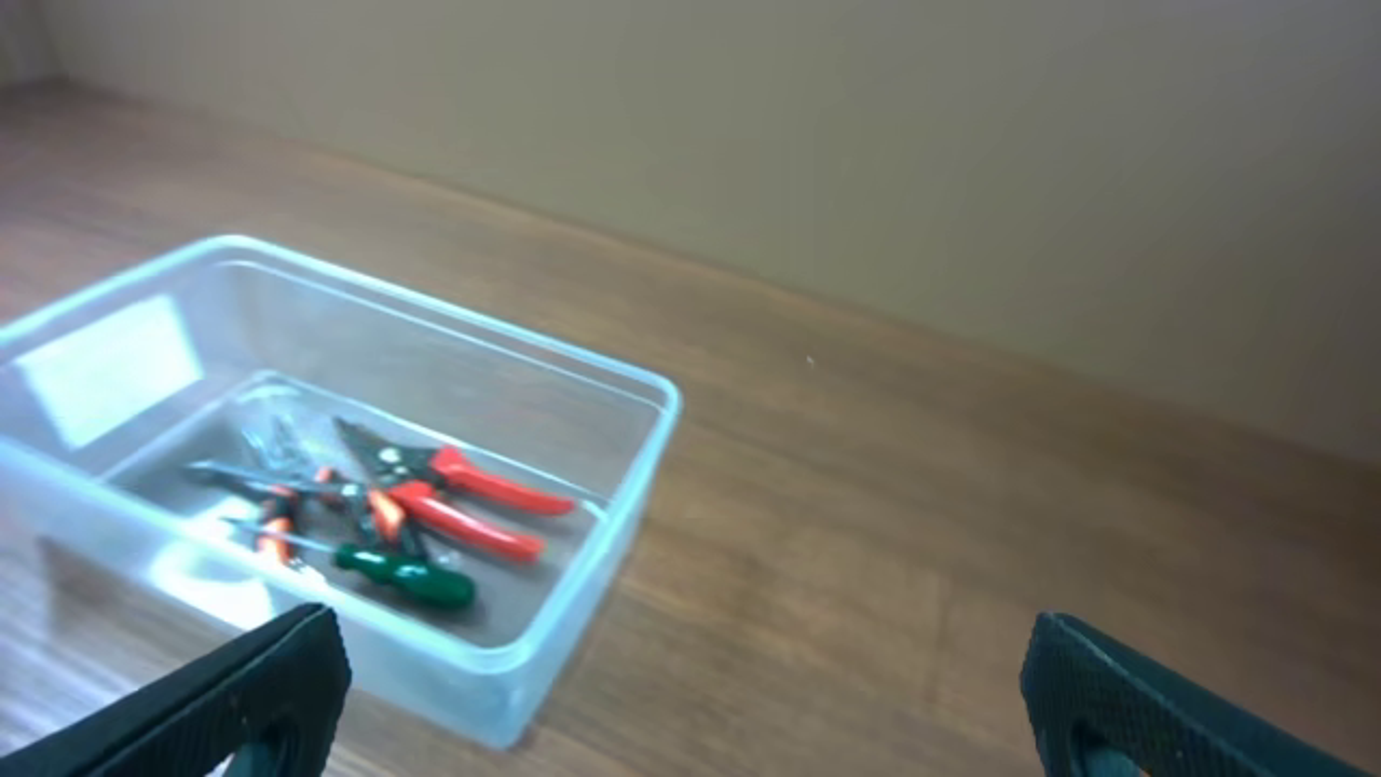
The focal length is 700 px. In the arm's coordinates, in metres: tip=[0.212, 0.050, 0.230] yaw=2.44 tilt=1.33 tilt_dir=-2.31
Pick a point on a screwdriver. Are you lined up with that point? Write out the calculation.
Screwdriver: pixel (439, 585)
Going straight down, the gripper lands: below the picture
Error right in the picture ≈ -0.092 m
Error up in the picture ≈ 0.158 m
Picture right, in the arm's axes = (cos(yaw), sin(yaw)) = (cos(2.44), sin(2.44)) = (-0.764, 0.645)
Picture up, in the arm's axes = (-sin(yaw), cos(yaw)) = (-0.645, -0.764)
Move = error right × picture right + error up × picture up = -0.092 × (-0.764, 0.645) + 0.158 × (-0.645, -0.764) = (-0.032, -0.180) m
Target = tip + move = (0.212, 0.050) + (-0.032, -0.180) = (0.180, -0.130) m
Length of the move = √((-0.032)² + (-0.180)²) = 0.183 m
Lined up (within 0.02 m)? 0.183 ≥ 0.02, so no
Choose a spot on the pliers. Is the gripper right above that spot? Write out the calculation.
Pliers: pixel (415, 471)
Going straight down, the gripper lands: below the picture
Error right in the picture ≈ -0.128 m
Error up in the picture ≈ 0.240 m
Picture right, in the arm's axes = (cos(yaw), sin(yaw)) = (cos(2.44), sin(2.44)) = (-0.764, 0.645)
Picture up, in the arm's axes = (-sin(yaw), cos(yaw)) = (-0.645, -0.764)
Move = error right × picture right + error up × picture up = -0.128 × (-0.764, 0.645) + 0.240 × (-0.645, -0.764) = (-0.057, -0.266) m
Target = tip + move = (0.212, 0.050) + (-0.057, -0.266) = (0.155, -0.216) m
Length of the move = √((-0.057)² + (-0.266)²) = 0.272 m
Lined up (within 0.02 m)? 0.272 ≥ 0.02, so no
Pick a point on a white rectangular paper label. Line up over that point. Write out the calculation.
White rectangular paper label: pixel (108, 370)
Going straight down, the gripper lands: below the picture
Error right in the picture ≈ -0.293 m
Error up in the picture ≈ 0.249 m
Picture right, in the arm's axes = (cos(yaw), sin(yaw)) = (cos(2.44), sin(2.44)) = (-0.764, 0.645)
Picture up, in the arm's axes = (-sin(yaw), cos(yaw)) = (-0.645, -0.764)
Move = error right × picture right + error up × picture up = -0.293 × (-0.764, 0.645) + 0.249 × (-0.645, -0.764) = (0.063, -0.379) m
Target = tip + move = (0.212, 0.050) + (0.063, -0.379) = (0.275, -0.329) m
Length of the move = √(0.063² + (-0.379)²) = 0.384 m
Lined up to begin with (within 0.02 m)? 0.384 ≥ 0.02, so no
